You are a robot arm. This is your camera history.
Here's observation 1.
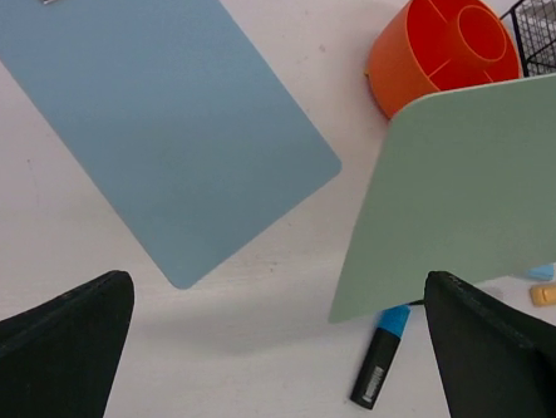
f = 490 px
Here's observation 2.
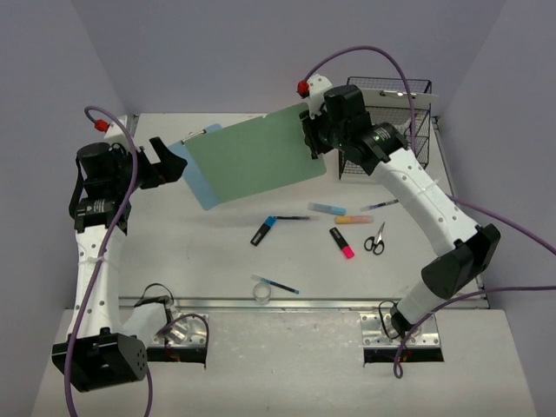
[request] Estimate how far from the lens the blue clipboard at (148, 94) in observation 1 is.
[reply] 46 cm
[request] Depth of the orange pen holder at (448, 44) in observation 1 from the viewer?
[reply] 48 cm
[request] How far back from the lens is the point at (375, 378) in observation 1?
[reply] 44 cm
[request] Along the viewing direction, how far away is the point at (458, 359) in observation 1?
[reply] 12 cm
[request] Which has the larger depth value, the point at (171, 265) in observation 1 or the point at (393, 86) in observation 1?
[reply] the point at (393, 86) in observation 1
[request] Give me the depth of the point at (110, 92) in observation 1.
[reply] 45 cm
